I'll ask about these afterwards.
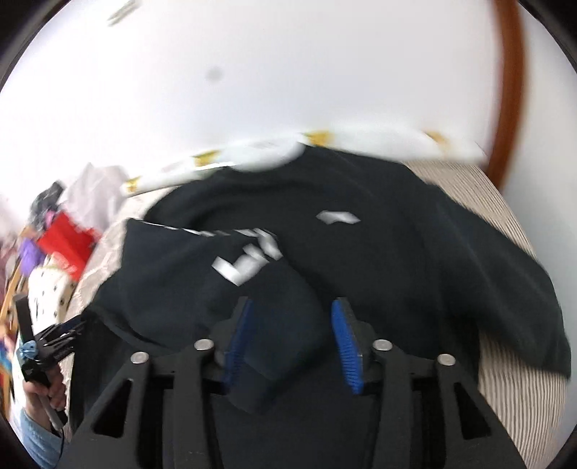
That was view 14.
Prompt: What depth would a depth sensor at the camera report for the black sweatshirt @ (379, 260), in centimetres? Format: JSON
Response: {"value_cm": 23.0}

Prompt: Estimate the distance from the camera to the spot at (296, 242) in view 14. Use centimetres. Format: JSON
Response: {"value_cm": 26.3}

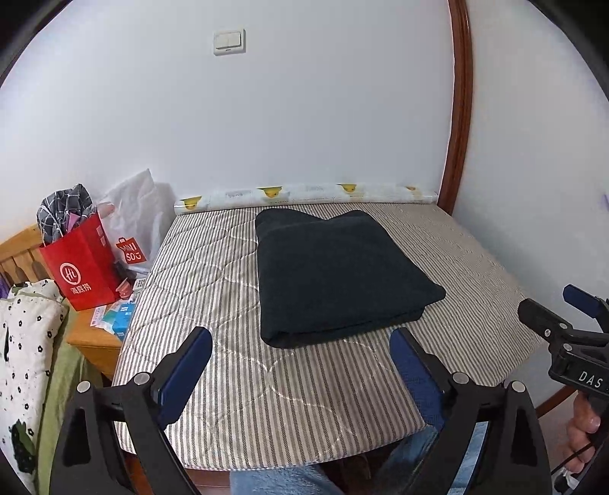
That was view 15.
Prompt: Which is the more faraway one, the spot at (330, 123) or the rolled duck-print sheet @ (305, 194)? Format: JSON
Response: {"value": "rolled duck-print sheet @ (305, 194)"}

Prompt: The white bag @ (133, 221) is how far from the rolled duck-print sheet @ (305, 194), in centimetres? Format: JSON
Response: {"value_cm": 53.8}

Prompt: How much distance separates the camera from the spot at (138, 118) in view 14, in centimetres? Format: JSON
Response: {"value_cm": 38.4}

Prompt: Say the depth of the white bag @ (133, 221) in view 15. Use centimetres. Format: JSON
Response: {"value_cm": 56.5}

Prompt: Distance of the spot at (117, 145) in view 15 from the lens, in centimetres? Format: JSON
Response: {"value_cm": 49.9}

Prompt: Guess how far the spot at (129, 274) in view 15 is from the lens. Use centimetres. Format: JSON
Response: {"value_cm": 65.2}

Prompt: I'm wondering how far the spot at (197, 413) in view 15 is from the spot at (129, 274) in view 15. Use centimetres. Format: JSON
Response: {"value_cm": 62.9}

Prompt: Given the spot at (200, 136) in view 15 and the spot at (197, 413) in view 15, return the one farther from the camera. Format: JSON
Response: {"value": "spot at (200, 136) in view 15"}

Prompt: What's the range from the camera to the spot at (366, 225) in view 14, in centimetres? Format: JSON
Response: {"value_cm": 26.5}

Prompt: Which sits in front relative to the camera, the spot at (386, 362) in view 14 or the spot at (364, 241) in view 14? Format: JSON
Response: {"value": "spot at (386, 362) in view 14"}

